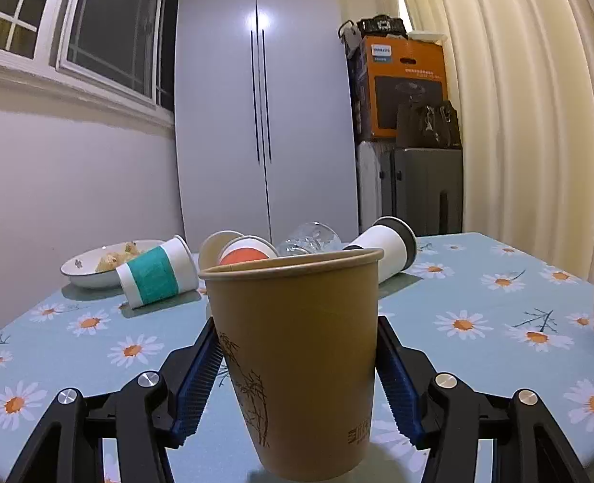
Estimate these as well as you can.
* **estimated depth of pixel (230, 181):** 1.60m.
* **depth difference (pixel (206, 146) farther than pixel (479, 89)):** 0.59m.
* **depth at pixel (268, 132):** 1.54m.
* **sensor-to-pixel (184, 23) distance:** 1.36m.
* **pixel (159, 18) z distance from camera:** 1.21m.
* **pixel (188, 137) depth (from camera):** 1.53m.
